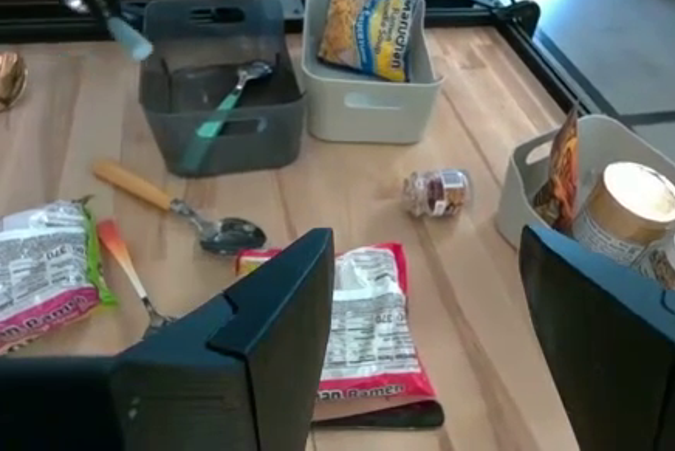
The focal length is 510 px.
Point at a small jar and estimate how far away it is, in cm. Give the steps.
Position in the image: (440, 188)
Opposite edges: (403, 192), (471, 192)
Size in pixels = 471 - 403 = 68 px
Physical size: about 6.0 cm
Depth = focal length * physical size / size in pixels = 510 * 6.0 / 68 = 45.0 cm
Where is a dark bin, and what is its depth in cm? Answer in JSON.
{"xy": [212, 33], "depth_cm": 58.2}
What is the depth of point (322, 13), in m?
0.595
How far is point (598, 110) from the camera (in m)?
0.592
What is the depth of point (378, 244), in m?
0.395
